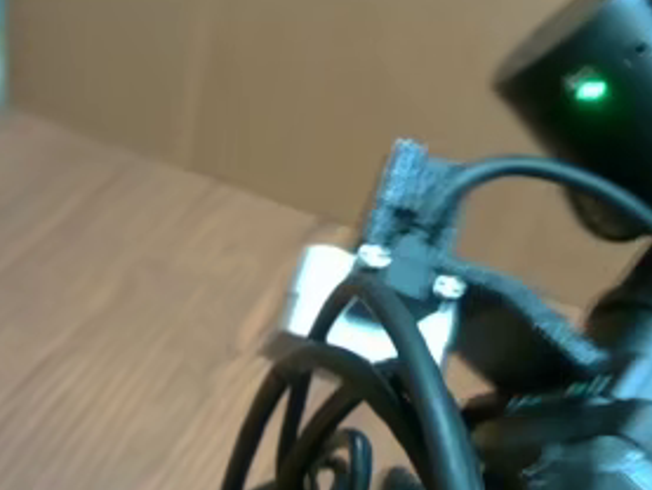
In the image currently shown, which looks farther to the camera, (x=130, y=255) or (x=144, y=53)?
(x=144, y=53)

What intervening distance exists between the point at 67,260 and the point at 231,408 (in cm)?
22.1

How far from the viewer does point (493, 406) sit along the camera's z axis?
0.201m

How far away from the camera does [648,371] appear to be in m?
0.155

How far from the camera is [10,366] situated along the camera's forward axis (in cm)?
62.2

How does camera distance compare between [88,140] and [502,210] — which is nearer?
[502,210]

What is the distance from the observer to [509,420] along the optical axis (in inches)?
7.16

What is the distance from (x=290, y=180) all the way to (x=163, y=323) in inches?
10.04

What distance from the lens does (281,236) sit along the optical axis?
84.5cm

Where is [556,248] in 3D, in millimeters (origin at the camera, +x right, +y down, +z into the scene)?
(257, 3, 830)

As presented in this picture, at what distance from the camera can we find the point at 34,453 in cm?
55.9

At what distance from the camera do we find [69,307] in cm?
68.9

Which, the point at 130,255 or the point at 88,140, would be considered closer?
the point at 130,255

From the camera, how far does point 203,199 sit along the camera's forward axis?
2.864 ft

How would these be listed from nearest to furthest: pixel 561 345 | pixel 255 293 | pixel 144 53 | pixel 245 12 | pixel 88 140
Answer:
pixel 561 345 < pixel 255 293 < pixel 245 12 < pixel 144 53 < pixel 88 140

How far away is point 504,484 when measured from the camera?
0.167 metres

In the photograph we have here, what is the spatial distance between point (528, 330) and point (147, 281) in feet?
1.971

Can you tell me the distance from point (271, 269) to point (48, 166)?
257mm

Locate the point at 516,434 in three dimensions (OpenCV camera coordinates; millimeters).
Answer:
(44, 44, 170)

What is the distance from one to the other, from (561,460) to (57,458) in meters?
0.489

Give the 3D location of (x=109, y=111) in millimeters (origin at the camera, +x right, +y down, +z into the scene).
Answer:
(-228, -143, 910)

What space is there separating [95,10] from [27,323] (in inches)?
14.08

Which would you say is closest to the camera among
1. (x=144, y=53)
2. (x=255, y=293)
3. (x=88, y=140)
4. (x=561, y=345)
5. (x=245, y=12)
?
(x=561, y=345)
